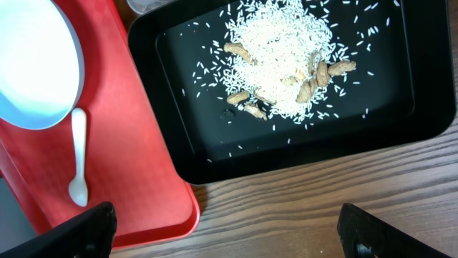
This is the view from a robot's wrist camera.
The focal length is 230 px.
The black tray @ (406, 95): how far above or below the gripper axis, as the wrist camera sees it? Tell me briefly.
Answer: You need 0.5 cm up.
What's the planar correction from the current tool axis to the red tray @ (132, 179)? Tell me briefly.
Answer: You'd move 13.4 cm to the left and 12.9 cm down.
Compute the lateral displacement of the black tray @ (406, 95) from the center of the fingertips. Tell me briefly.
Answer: 17.9 cm to the right, roughly.
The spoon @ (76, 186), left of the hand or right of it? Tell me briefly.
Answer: Confirmed: left.
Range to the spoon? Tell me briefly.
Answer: The spoon sits about 34.3 cm away.
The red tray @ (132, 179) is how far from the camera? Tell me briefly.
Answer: Estimated at 32.6 cm.
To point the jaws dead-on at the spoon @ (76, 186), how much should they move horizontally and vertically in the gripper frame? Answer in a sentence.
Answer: It's 22.5 cm to the left and 15.0 cm down in the gripper's frame.
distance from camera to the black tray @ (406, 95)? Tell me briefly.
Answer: About 23.1 cm from the camera.
